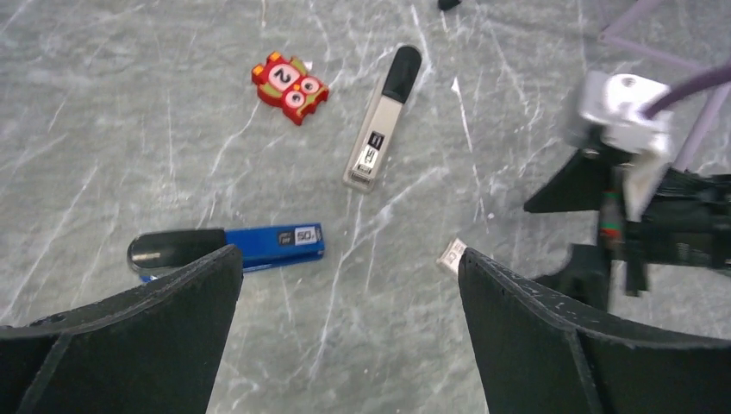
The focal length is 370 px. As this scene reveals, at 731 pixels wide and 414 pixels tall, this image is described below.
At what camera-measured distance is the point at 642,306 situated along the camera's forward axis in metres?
0.42

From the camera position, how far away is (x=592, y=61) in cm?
52.8

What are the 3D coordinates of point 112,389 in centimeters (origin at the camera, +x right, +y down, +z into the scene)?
(-5.0, 3.6, 7.3)

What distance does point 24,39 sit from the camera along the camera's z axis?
338 millimetres

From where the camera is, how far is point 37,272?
0.29 meters

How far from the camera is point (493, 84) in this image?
0.47m

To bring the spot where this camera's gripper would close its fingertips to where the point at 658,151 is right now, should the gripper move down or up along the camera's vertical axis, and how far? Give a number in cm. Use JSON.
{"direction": "up", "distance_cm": 4.7}

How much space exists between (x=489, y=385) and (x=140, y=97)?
380 mm

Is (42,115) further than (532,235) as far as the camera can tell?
No

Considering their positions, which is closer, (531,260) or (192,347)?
(192,347)

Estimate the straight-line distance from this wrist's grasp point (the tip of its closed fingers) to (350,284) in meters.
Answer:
0.21

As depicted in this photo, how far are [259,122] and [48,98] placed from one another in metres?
0.18

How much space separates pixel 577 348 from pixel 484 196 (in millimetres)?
362

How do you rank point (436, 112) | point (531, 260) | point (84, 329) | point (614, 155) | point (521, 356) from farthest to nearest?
point (436, 112) → point (531, 260) → point (614, 155) → point (521, 356) → point (84, 329)

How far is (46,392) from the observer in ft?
0.19

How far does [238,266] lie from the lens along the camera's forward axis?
0.14 m

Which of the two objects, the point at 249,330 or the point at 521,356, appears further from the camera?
the point at 249,330

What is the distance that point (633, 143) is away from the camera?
188 millimetres

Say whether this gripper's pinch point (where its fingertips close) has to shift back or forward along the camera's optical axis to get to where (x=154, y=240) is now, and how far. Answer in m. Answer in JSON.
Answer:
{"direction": "forward", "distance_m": 0.106}

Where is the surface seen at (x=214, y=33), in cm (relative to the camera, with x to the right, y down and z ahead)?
(-15.8, -18.6, 38.9)

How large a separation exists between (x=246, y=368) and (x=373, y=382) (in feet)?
0.36

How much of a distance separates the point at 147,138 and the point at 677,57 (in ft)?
2.49

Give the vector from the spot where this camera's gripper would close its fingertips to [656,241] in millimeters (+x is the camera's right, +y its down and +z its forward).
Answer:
(186, 2, 77)

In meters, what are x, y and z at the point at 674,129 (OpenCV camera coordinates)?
(0.447, -0.115, 0.530)

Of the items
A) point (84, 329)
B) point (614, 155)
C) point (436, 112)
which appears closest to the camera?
point (84, 329)

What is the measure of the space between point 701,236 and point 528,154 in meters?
0.25

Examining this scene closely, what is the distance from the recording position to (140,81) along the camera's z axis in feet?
1.16
